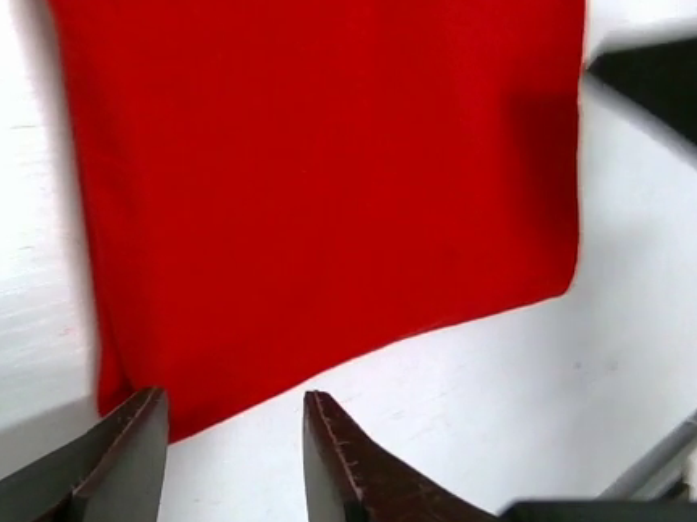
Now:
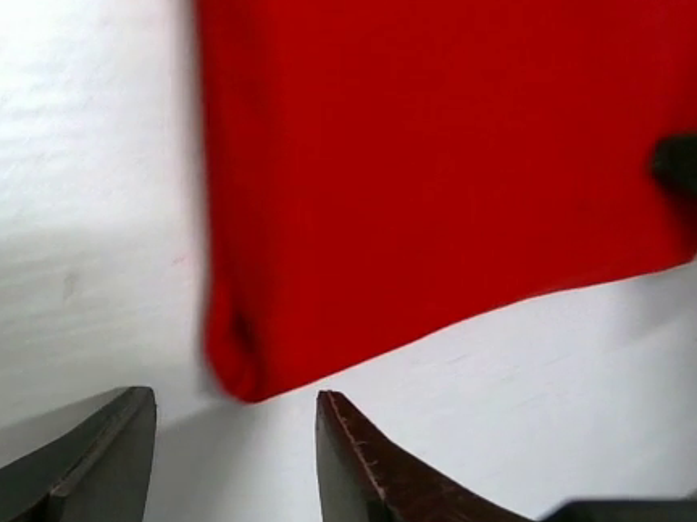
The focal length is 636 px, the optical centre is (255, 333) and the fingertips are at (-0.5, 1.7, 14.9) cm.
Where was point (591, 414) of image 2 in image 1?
[483, 441]
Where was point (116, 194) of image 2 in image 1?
[1, 277]
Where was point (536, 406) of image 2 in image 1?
[428, 437]
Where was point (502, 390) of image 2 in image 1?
[394, 425]
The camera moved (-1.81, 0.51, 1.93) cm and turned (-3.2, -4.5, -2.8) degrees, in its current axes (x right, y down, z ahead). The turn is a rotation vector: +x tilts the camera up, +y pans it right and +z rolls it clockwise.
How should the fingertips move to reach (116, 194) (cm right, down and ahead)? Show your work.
Same point in image 1: (1, 277)
Lens distortion: small
Corrected for the turn = (1, 277) rotated by (3.2, 4.5, 2.8) degrees = (60, 232)
Parallax in x = 60 - 116 = -56 px
Pixels from centre = 60 - 255 = -195 px
Depth = (focal length * move right - pixels from centre * move ahead) / parallax = (636 * (-1.81) - (-195) * 1.93) / (-56) = (-1151.16 - (-376.35)) / (-56) = -774.81 / (-56) = 13.8 cm
Right of the camera = (x - centre x) * depth / focal length = (116 - 255) * 13.8 / 636 = -3.0 cm
Down from the camera = (y - centre y) * depth / focal length = (194 - 333) * 13.8 / 636 = -3.0 cm
From the fingertips = (right, down, depth) - fingertips = (-3.0, -3.0, 13.8) - (-0.5, 1.7, 14.9) = (-2.5, -4.7, -1.1) cm
Between the fingers? no
